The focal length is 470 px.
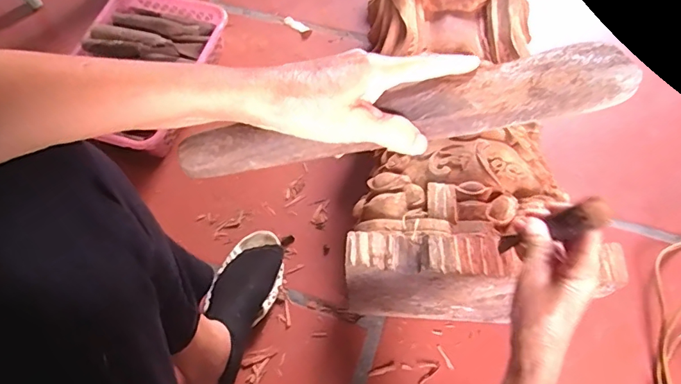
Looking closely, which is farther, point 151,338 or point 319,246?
point 319,246

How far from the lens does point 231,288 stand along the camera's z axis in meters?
0.675

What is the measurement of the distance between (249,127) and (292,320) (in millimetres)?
425

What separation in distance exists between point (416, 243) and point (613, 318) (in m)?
0.347

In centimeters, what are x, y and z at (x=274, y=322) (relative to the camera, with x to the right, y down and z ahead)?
(-9.6, 18.9, 68.7)

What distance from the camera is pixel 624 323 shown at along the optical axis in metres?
0.649

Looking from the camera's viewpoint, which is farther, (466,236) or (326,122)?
(466,236)

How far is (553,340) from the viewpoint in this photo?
36.8cm

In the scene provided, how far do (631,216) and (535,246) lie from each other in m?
0.434

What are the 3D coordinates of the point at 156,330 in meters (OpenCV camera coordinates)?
(-0.150, 0.113, 0.385)

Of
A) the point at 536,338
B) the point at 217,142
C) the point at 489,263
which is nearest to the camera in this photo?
the point at 217,142

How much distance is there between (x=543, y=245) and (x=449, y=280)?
13.5 centimetres

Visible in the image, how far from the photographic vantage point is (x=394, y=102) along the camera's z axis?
0.336 metres

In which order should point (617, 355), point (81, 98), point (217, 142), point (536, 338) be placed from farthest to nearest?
point (617, 355) > point (536, 338) > point (217, 142) > point (81, 98)

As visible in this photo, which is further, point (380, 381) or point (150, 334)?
point (380, 381)

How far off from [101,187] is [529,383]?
345mm

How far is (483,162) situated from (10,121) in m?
0.459

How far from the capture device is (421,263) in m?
0.497

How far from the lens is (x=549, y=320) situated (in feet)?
1.215

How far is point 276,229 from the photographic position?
2.470ft

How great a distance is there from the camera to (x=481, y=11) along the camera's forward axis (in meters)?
0.753

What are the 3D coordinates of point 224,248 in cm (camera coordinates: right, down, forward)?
(-18.4, 8.9, 74.5)

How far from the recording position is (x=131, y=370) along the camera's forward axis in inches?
14.63
